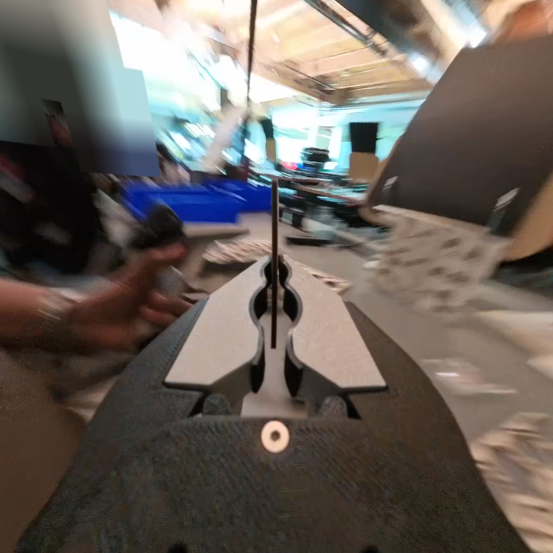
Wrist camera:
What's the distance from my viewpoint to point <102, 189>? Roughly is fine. 0.91 metres
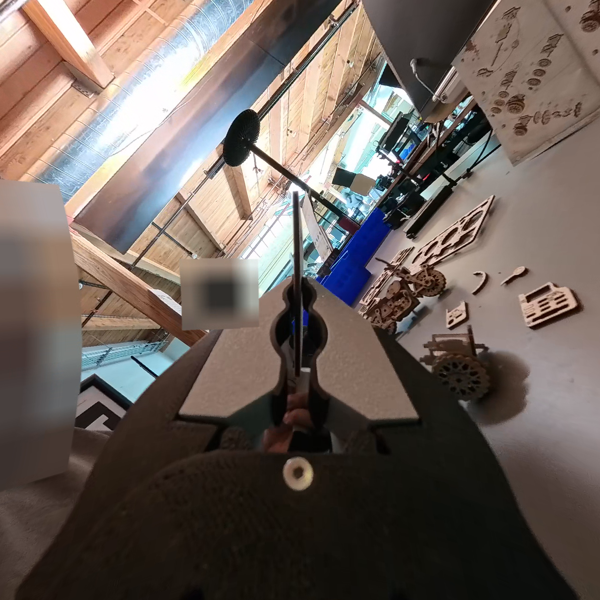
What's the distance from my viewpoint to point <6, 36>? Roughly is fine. 1.68 metres
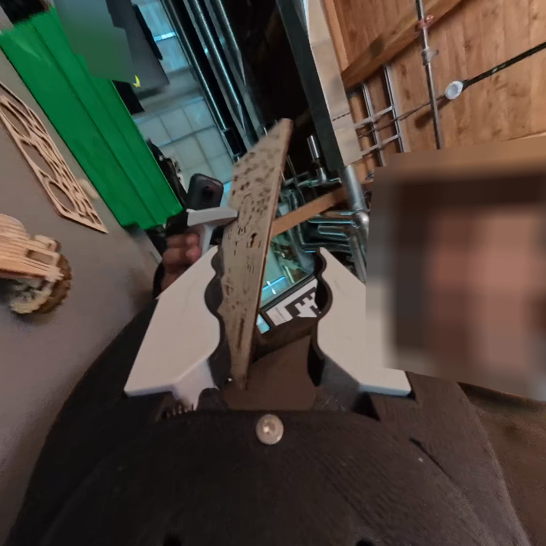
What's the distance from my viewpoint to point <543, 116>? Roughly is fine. 1.71 metres
